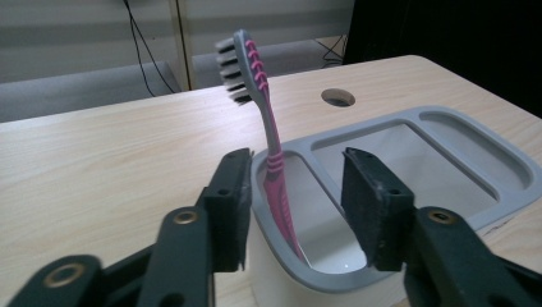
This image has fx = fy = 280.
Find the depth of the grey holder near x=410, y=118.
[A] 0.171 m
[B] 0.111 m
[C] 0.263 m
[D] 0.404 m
A

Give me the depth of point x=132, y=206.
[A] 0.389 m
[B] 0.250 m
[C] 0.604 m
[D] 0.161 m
B

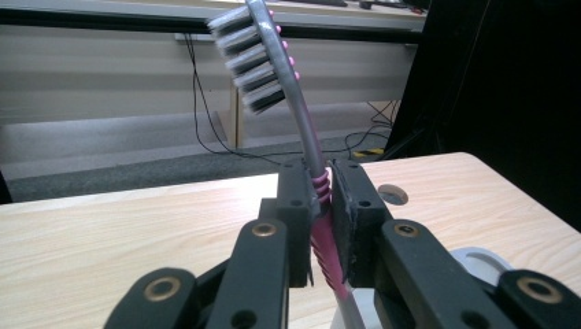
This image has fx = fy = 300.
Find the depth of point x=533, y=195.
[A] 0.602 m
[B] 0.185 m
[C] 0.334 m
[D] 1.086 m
D

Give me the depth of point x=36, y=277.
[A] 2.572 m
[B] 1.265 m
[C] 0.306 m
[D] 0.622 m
C

